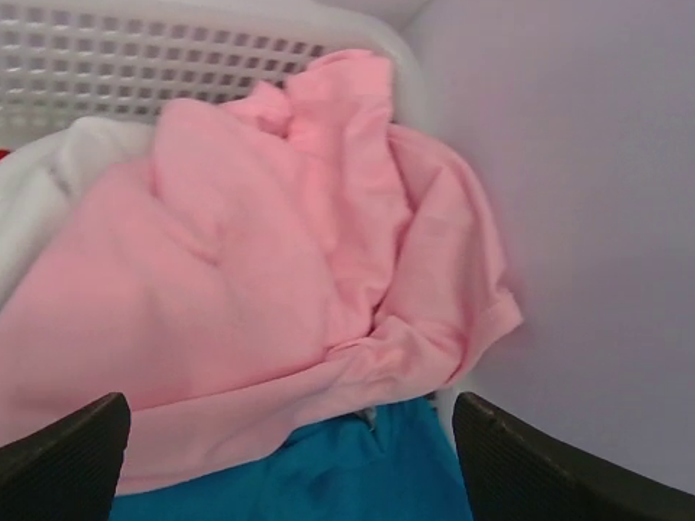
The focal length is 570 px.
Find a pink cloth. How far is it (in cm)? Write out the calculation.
Pixel: (275, 274)
Endpoints: (152, 150), (270, 452)
Apparent size = sqrt((270 - 152)^2 + (452 - 150)^2) = 324 px
Real size: about 14.8 cm
Distance from the camera = focal length * real size / apparent size = 570 * 14.8 / 324 = 26.0 cm
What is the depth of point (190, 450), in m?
0.22
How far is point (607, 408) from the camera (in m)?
0.23
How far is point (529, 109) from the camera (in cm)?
24.9
